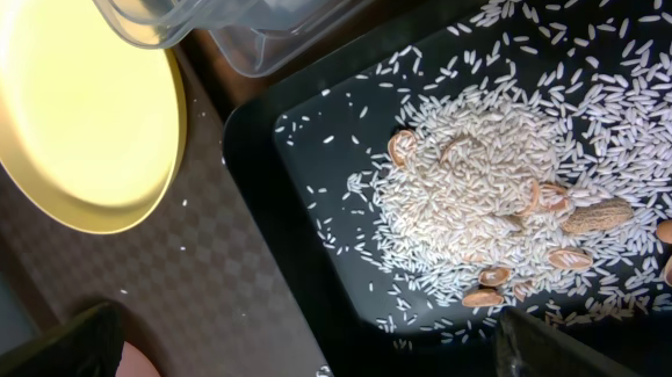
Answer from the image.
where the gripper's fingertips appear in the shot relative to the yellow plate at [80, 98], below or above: Below.
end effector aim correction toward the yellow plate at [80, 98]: 6.3 inches left and 1.0 inches up.
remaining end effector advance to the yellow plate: 7.9 inches.
